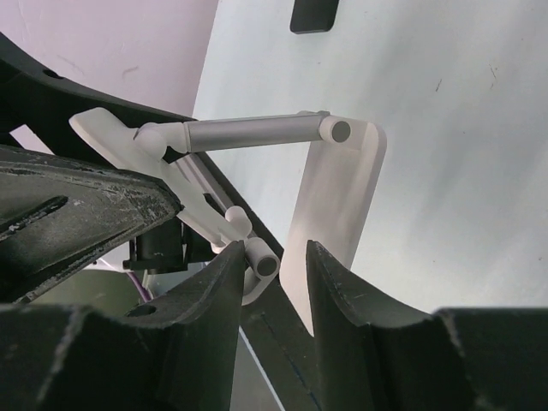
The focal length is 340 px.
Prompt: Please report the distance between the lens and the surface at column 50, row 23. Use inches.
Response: The camera is 20.8 in from the surface at column 50, row 23.

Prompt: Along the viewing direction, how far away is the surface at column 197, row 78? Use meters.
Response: The depth is 0.684 m.

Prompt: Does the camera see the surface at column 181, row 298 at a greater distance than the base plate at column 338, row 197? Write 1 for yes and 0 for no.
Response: 0

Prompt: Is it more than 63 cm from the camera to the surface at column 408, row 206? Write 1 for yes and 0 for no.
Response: 0

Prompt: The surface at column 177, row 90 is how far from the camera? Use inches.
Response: Approximately 26.7 in.

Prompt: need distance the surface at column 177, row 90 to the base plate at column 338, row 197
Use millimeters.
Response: About 615 mm.

